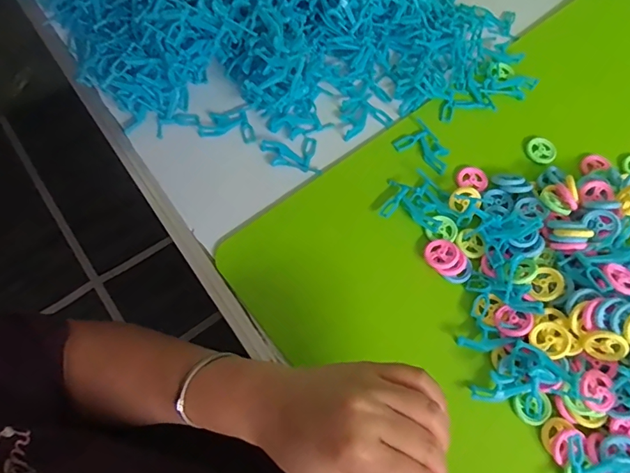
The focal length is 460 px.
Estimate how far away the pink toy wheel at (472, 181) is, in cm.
45.8
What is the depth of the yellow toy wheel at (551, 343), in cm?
37.6
